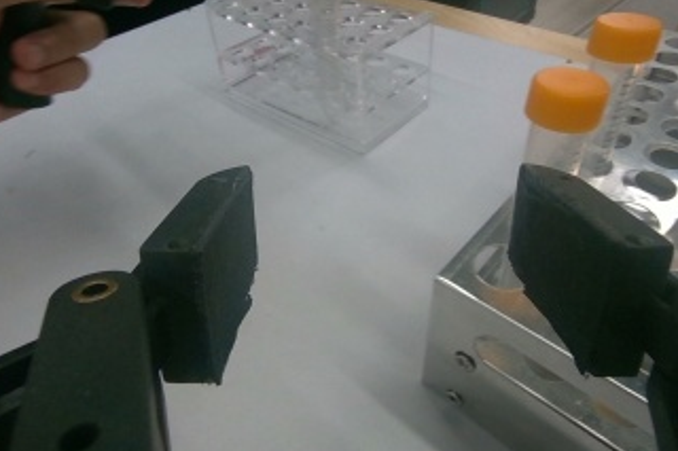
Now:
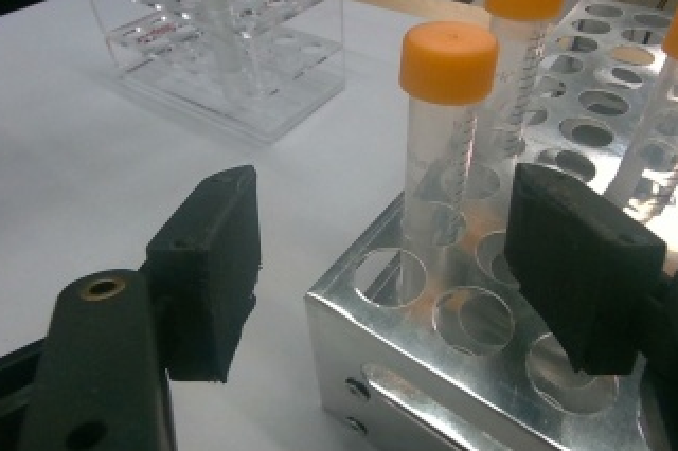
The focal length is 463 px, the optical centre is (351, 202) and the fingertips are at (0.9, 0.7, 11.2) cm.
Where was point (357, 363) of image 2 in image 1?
[470, 337]
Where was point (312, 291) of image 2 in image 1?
[440, 275]
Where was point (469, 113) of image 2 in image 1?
[578, 139]
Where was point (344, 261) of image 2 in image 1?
[464, 253]
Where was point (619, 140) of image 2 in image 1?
out of view
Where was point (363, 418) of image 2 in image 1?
[462, 389]
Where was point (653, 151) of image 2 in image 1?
out of view
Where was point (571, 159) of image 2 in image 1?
[651, 179]
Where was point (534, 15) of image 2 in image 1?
[632, 60]
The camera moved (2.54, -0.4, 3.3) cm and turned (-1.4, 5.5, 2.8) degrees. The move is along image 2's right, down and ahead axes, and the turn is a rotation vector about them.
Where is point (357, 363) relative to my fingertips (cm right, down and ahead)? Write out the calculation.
In image 1: (470, 337)
Lens distortion: small
Corrected for the turn = (470, 337) rotated by (1.4, -5.5, -2.8) degrees = (429, 317)
Shift in x = 429 − 357 = 72 px
Pixels from centre = 429 − 351 = 78 px
Depth = (focal length × move right − pixels from centre × move ahead) / shift = (463 × 2.54 − 78 × 3.3) / 72 = (1176.02 − 257.4) / 72 = 918.62 / 72 = 12.8 cm
Right of the camera = (x − centre x) × depth / focal length = (357 − 351) × 12.8 / 463 = 0.2 cm
Down from the camera = (y − centre y) × depth / focal length = (363 − 202) × 12.8 / 463 = 4.5 cm
Offset = (right, down, depth) − fingertips = (0.2, 4.5, 12.8) − (0.9, 0.7, 11.2) = (-0.7, 3.8, 1.6) cm
Is that point where the fingertips would close? no
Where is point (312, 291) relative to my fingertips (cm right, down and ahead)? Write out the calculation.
In image 1: (440, 275)
Lens distortion: small
Corrected for the turn = (440, 275) rotated by (1.4, -5.5, -2.8) degrees = (398, 259)
Shift in x = 398 − 312 = 86 px
Pixels from centre = 398 − 351 = 47 px
Depth = (focal length × move right − pixels from centre × move ahead) / shift = (463 × 2.54 − 47 × 3.3) / 86 = (1176.02 − 155.1) / 86 = 1020.92 / 86 = 11.9 cm
Right of the camera = (x − centre x) × depth / focal length = (312 − 351) × 11.9 / 463 = -1.0 cm
Down from the camera = (y − centre y) × depth / focal length = (291 − 202) × 11.9 / 463 = 2.3 cm
Offset = (right, down, depth) − fingertips = (-1.0, 2.3, 11.9) − (0.9, 0.7, 11.2) = (-1.9, 1.6, 0.7) cm
Is that point where the fingertips would close? maybe
